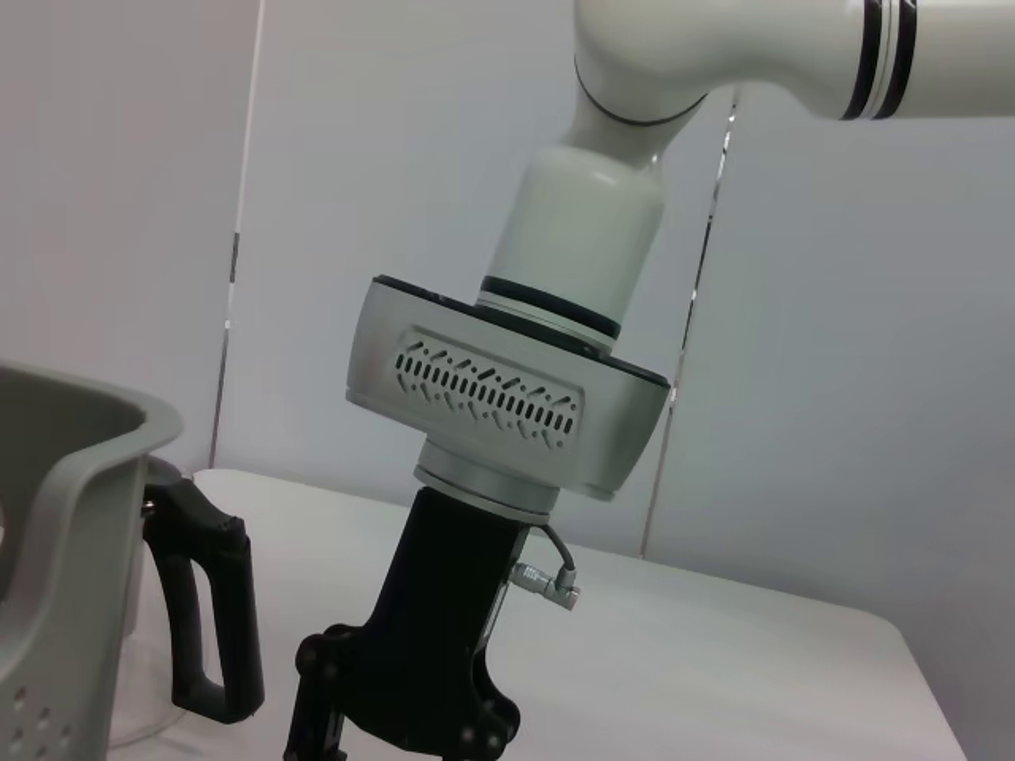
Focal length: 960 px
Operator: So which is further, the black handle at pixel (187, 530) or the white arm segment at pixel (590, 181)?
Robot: black handle
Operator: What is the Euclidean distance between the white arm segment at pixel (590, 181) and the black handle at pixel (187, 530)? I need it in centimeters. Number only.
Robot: 22.8
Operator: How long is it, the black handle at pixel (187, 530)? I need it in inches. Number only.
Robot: 4.3
